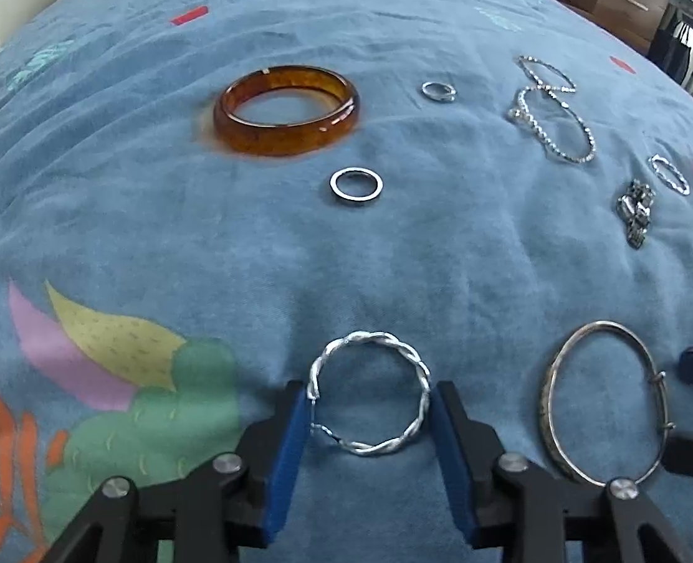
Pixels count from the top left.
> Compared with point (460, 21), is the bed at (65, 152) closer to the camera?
yes
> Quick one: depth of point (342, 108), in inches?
6.8 in
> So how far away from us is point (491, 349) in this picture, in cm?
12.2 cm
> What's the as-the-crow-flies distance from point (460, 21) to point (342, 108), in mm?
253 mm
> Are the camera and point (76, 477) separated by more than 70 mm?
yes
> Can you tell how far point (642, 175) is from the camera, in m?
0.186 m
